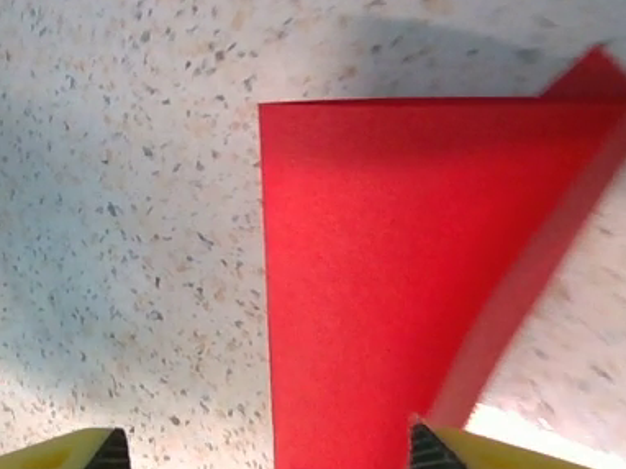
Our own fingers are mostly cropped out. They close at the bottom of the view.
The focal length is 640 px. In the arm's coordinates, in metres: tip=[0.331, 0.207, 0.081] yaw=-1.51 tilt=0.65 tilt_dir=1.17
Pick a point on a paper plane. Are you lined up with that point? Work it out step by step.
Paper plane: at (408, 297)
Spot straight below the gripper: (445, 315)
Error right in the picture: about -0.010 m
Error up in the picture: about 0.004 m
Picture right, in the arm's axes = (cos(yaw), sin(yaw)) = (cos(-1.51), sin(-1.51)) = (0.061, -0.998)
Picture up, in the arm's axes = (-sin(yaw), cos(yaw)) = (0.998, 0.061)
Move = error right * picture right + error up * picture up = -0.010 * (0.061, -0.998) + 0.004 * (0.998, 0.061) = (0.003, 0.010) m
New position = tip + move = (0.331, 0.207) + (0.003, 0.010) = (0.334, 0.217) m
Length of the move = sqrt(0.003^2 + 0.010^2) = 0.010 m
Lined up (within 0.02 m)? 0.010 < 0.02, so yes
